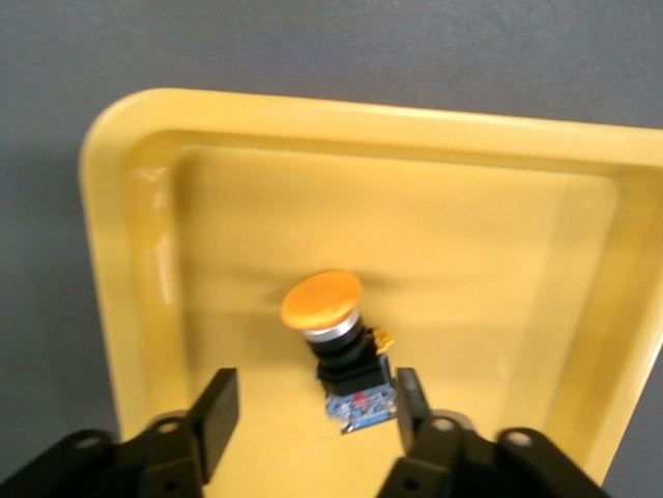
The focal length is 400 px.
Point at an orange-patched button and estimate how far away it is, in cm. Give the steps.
Pixel: (321, 301)
Endpoints: (281, 315), (360, 288)
Apparent size = √((360 - 281)² + (315 - 288)²) = 83 px
Actual size ≈ 3.9 cm
Distance = focal length · actual size / apparent size = 400 · 3.9 / 83 = 18.8 cm
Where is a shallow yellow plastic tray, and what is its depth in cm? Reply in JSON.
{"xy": [500, 239], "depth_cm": 20.4}
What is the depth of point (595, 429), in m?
0.224
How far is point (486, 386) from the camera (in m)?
0.239
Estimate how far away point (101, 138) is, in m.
0.147
